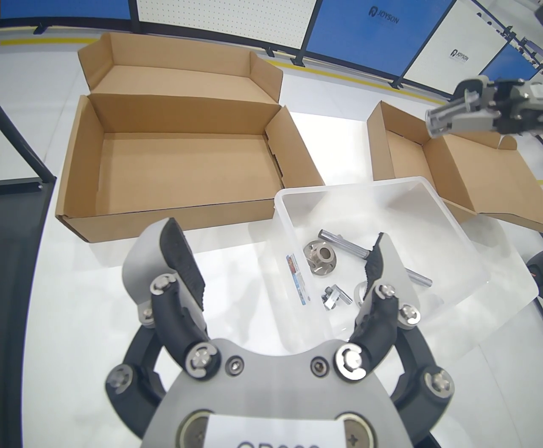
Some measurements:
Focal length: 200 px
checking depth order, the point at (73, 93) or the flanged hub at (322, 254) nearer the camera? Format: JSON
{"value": "flanged hub at (322, 254)"}
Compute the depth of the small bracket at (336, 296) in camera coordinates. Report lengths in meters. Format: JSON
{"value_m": 0.30}
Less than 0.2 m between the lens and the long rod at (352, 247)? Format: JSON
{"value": false}
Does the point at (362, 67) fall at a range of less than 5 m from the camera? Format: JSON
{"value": true}
